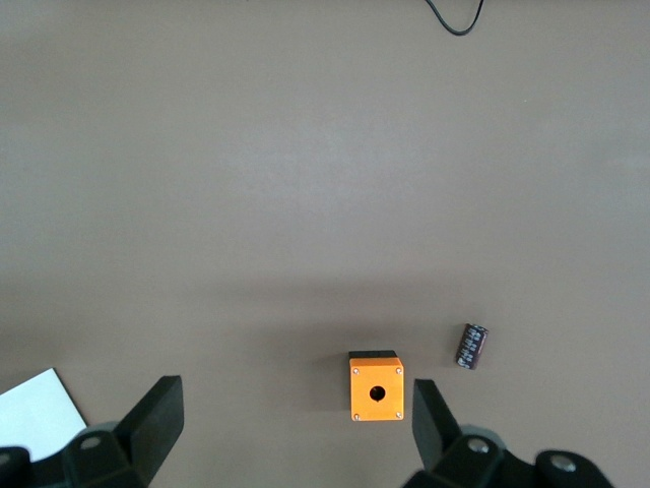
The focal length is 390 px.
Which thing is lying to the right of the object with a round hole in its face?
A small dark cylinder with pale printing
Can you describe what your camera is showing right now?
Your two black gripper fingers reach in over a plain grey-beige surface where a few small objects lie, with a white item at one edge and a dark cable at the top.
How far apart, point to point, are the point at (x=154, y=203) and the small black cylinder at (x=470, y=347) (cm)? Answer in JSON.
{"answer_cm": 50.9}
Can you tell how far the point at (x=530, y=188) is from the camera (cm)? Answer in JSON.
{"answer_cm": 57.6}
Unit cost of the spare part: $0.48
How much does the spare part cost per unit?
The spare part costs $0.48 per unit.
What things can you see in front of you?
I can see an orange and black box, a small dark cylinder, part of a white flat-looking item, a dark cable and my black gripper fingers.
